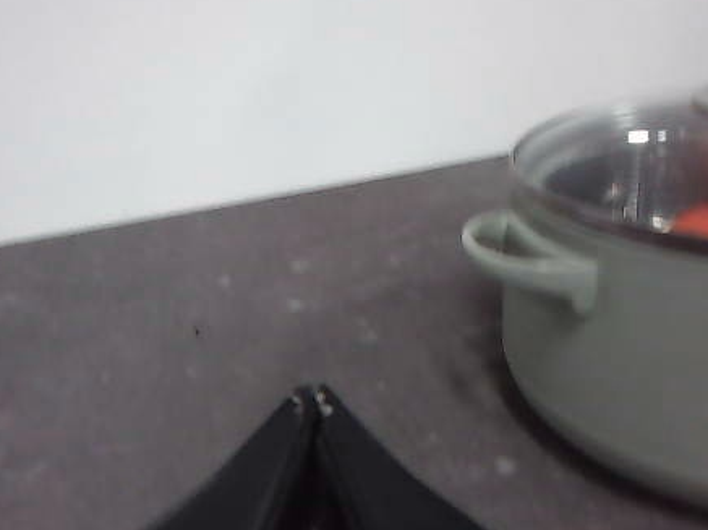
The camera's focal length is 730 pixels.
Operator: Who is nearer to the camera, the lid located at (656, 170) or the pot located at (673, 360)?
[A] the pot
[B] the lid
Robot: A
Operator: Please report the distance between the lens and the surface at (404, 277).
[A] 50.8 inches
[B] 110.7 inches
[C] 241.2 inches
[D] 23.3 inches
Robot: D
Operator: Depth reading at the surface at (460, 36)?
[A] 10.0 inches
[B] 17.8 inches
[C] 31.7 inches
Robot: C
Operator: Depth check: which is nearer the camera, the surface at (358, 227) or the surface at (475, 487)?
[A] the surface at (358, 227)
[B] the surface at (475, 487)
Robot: B
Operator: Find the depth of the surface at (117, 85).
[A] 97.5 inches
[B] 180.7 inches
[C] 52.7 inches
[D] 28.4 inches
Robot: D
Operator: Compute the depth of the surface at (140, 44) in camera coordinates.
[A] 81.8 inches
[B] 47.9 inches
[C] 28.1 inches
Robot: C
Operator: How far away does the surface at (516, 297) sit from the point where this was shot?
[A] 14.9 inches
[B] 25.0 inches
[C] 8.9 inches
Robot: A
